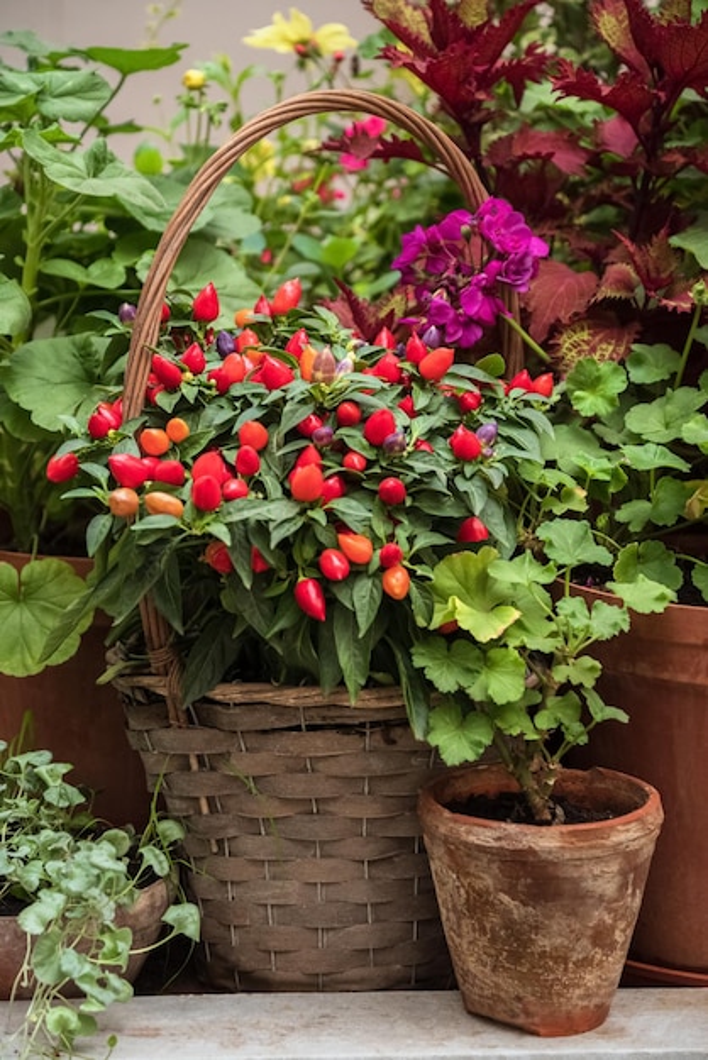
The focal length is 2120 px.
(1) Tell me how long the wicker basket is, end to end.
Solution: Approximately 0.513 m
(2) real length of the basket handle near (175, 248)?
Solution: Approximately 0.351 m
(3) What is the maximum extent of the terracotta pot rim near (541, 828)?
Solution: Approximately 0.134 m
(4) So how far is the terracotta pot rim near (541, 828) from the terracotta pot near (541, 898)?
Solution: Approximately 0.038 m
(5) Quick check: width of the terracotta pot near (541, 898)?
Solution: Approximately 0.145 m
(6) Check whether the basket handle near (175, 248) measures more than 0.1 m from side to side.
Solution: Yes
